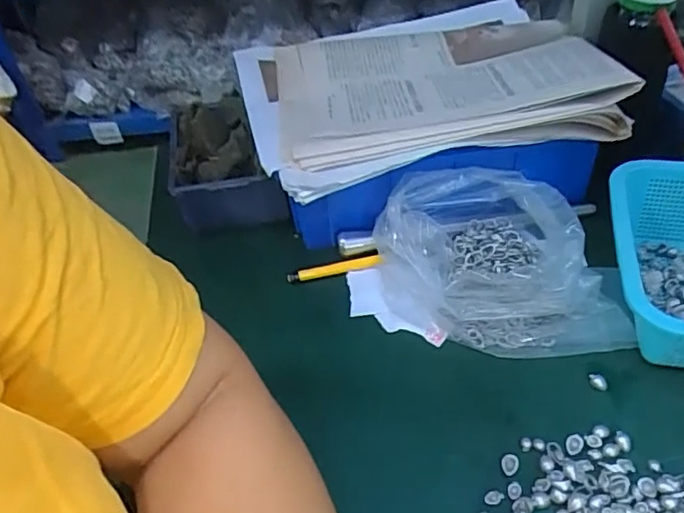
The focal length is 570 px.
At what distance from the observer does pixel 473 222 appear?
1.605ft

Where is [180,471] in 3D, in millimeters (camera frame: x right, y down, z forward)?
(-71, 98, 273)

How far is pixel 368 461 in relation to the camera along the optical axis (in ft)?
1.185

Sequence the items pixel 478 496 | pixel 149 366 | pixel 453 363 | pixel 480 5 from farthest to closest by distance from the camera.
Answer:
1. pixel 480 5
2. pixel 453 363
3. pixel 478 496
4. pixel 149 366

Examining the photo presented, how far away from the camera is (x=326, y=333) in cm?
46.1

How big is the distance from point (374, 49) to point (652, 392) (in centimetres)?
41.0

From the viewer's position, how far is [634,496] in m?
0.314

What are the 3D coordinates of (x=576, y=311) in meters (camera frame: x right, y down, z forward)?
(0.181, 0.042, 0.418)

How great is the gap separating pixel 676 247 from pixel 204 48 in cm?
259.9

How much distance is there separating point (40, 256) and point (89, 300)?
1.00 inches

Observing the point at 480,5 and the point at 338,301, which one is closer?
the point at 338,301

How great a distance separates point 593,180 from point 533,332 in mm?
166

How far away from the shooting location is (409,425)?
14.83 inches

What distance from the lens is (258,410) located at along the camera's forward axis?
293mm

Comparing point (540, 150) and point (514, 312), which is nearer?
point (514, 312)

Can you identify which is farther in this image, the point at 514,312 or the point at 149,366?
the point at 514,312

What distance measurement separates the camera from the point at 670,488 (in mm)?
312

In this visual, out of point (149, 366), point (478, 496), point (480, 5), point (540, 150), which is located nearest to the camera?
point (149, 366)

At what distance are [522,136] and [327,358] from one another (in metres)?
0.234

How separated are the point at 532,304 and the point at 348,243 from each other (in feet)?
0.564

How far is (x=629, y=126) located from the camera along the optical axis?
1.446 ft

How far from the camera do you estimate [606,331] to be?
1.343ft

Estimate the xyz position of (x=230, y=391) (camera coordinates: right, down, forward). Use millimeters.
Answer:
(-51, 65, 286)
